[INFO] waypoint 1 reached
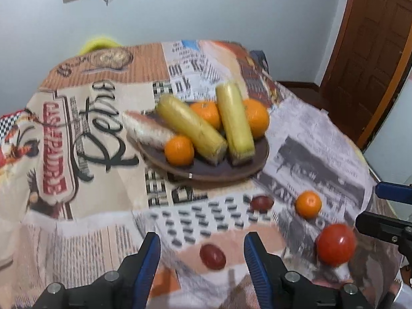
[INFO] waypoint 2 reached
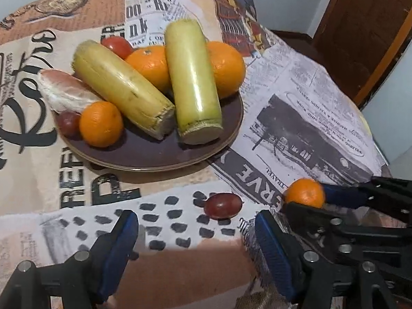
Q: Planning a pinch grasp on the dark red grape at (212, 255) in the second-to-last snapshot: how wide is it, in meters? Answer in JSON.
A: {"answer_m": 0.024}
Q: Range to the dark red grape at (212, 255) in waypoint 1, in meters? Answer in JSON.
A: {"answer_m": 0.180}
